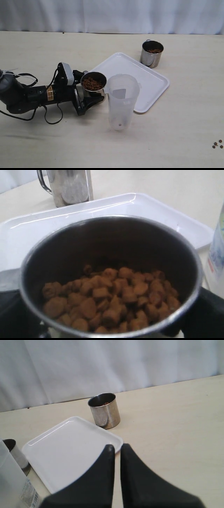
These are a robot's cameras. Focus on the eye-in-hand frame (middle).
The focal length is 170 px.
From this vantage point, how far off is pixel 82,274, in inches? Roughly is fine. Somewhere near 5 inches.
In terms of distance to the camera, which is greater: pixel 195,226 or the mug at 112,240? Pixel 195,226 is the more distant one.
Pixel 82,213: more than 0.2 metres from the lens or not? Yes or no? yes
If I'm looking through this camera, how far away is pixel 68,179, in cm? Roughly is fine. About 29 centimetres from the camera.
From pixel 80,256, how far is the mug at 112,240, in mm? I'd say 25 millimetres.
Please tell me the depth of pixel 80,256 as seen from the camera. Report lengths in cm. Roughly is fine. 12 centimetres.
